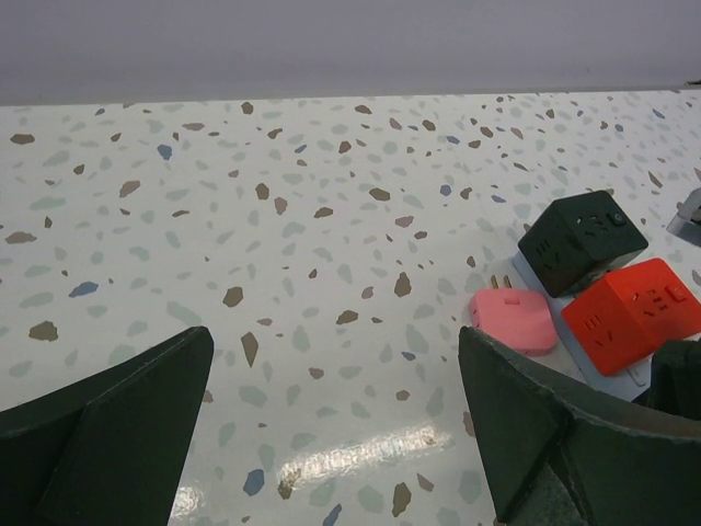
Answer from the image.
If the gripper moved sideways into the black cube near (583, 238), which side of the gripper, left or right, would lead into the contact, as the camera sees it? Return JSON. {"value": "right"}
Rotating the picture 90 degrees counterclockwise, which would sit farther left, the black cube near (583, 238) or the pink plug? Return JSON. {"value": "the black cube"}
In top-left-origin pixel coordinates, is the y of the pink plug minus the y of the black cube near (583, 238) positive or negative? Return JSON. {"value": "positive"}
